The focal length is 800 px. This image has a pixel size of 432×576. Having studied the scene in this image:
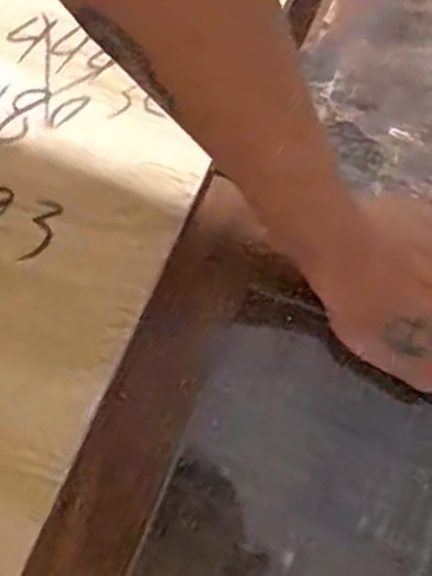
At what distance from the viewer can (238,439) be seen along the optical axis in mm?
432

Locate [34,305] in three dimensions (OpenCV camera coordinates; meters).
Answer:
(-0.096, 0.008, 0.431)

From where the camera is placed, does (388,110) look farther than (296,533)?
Yes

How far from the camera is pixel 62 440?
40.5 centimetres

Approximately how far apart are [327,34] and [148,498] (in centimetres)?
29.6

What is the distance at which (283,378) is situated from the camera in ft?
1.39

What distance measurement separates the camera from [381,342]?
40.7 centimetres

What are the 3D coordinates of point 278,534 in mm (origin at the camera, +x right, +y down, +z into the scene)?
(31, 121, 429)

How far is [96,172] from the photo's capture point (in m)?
0.45

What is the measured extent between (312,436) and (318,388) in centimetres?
2.5

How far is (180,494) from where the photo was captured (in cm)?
43.6

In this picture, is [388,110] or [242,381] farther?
[388,110]

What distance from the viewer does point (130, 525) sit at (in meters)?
0.44

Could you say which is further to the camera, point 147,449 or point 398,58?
point 398,58

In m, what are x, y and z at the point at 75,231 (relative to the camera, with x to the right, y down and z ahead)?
(-0.077, -0.032, 0.441)

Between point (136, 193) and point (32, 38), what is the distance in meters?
0.13

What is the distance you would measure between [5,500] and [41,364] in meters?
0.06

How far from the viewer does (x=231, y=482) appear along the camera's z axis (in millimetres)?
433

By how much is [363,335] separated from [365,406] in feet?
0.12

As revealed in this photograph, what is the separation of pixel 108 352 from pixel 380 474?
0.487 ft

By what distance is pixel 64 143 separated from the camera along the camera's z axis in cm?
45.8
